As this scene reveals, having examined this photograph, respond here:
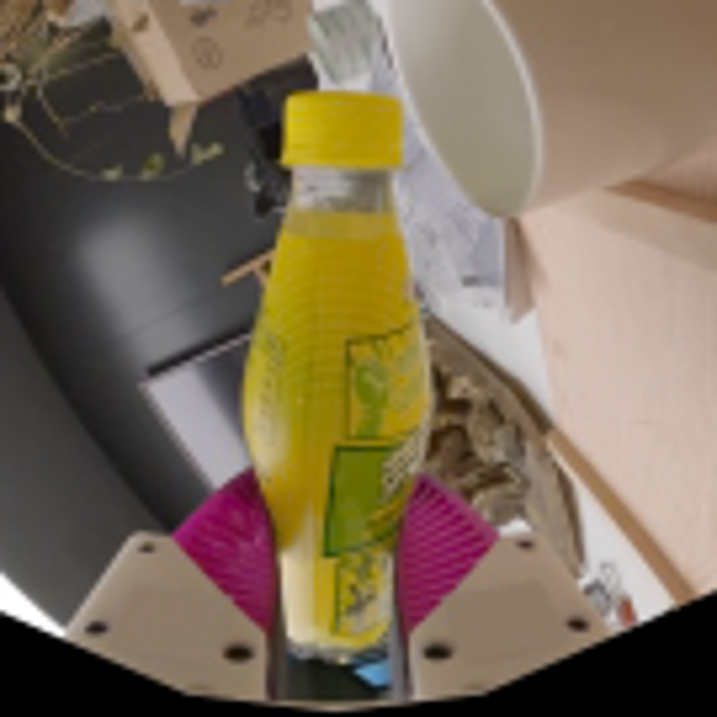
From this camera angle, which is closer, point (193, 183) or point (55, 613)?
point (55, 613)

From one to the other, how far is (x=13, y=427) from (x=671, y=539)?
2545 mm

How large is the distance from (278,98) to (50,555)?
245.1 centimetres

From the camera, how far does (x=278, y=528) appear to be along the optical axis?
127 millimetres

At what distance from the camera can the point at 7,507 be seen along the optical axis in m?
1.574

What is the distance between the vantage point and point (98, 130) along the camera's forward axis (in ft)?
6.515

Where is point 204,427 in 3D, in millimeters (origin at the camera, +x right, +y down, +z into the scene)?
(-894, 425, 2616)

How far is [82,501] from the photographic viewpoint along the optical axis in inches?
86.43

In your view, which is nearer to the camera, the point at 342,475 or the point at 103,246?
the point at 342,475

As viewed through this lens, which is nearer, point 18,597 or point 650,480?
point 650,480

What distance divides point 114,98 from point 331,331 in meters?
2.617

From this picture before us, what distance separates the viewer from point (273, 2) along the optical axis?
0.509 meters

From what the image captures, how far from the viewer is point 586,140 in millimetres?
85

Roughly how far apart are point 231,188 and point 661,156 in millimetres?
2393

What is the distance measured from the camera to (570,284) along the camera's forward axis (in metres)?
0.286

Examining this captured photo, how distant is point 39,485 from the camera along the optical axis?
6.202ft

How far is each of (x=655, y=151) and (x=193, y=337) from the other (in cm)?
259.4

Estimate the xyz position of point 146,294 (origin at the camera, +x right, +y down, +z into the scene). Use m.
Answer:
(-1.169, -0.325, 2.360)

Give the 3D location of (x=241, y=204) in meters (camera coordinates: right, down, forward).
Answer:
(-0.606, -0.789, 2.262)

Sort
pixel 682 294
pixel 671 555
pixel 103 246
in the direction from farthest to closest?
pixel 103 246 → pixel 671 555 → pixel 682 294

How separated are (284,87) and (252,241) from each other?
83.0 centimetres

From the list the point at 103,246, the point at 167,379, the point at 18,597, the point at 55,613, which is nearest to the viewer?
the point at 18,597

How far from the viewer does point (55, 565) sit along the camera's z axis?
1.717m
